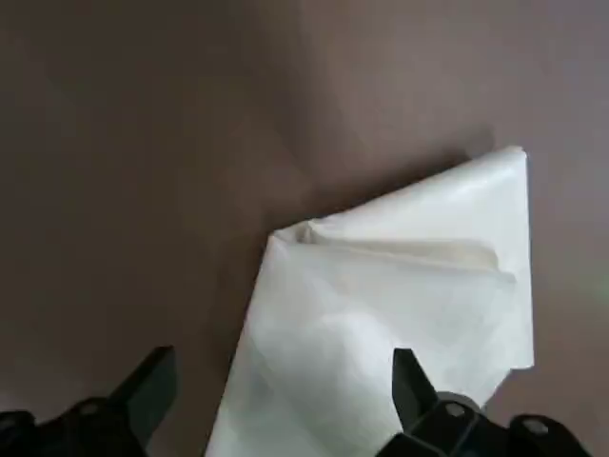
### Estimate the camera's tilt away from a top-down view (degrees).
29

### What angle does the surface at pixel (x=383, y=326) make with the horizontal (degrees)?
12

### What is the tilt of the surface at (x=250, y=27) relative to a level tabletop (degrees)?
0

